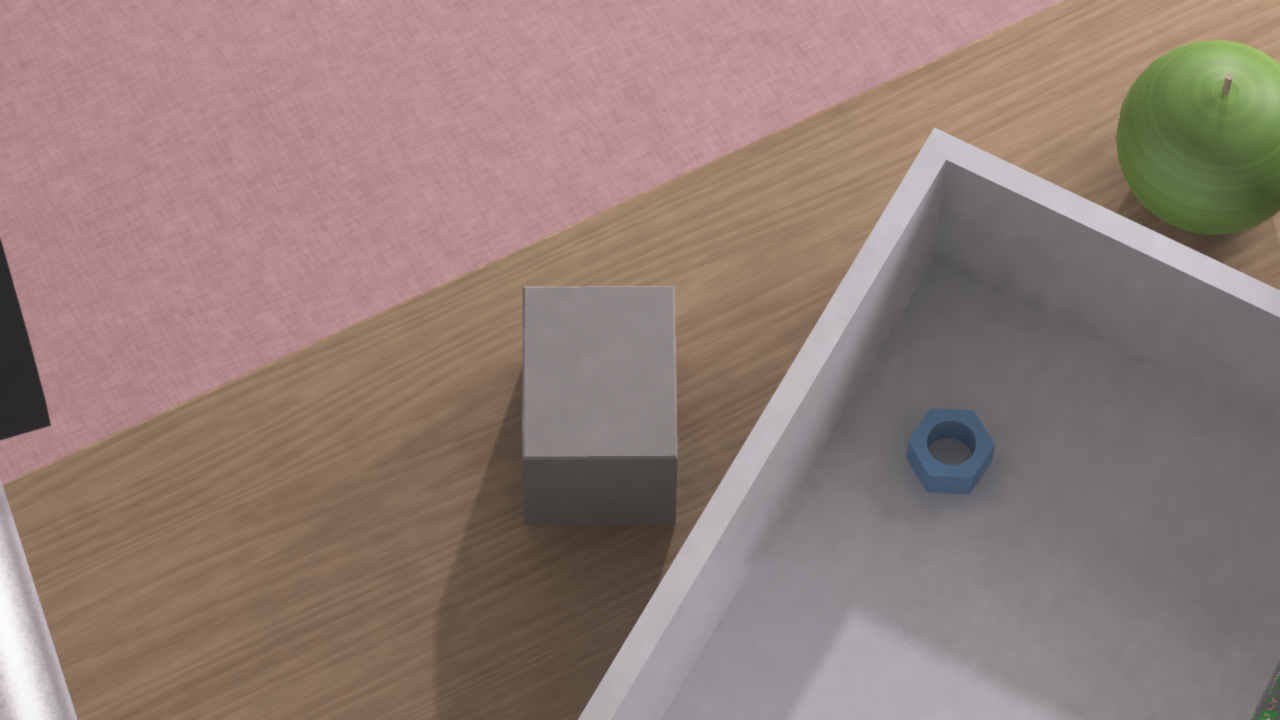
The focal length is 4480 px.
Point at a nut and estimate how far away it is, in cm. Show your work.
Pixel: (956, 429)
Edge pixels: (907, 449), (992, 453)
Apparent size = sqrt((992 - 907)**2 + (453 - 449)**2) = 85 px
True size ~ 2.9 cm
Distance from the camera = focal length * true size / apparent size = 4480 * 2.9 / 85 = 152.8 cm
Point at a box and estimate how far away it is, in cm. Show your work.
Pixel: (599, 405)
Edge pixels: (600, 286), (600, 524)
Apparent size = 524 - 286 = 238 px
True size ~ 8.2 cm
Distance from the camera = focal length * true size / apparent size = 4480 * 8.2 / 238 = 154.4 cm
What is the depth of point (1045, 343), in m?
1.56
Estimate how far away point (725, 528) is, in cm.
144.7
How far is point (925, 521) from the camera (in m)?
1.53
